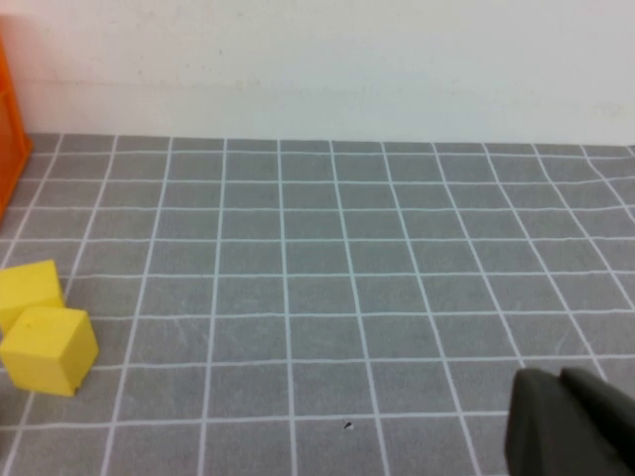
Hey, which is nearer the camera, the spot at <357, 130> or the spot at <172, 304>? spot at <172, 304>
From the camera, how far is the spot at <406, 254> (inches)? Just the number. 18.5
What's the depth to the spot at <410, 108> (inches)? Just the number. 22.6
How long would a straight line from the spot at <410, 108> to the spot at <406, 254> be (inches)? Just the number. 6.9
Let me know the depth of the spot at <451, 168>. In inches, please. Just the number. 22.3
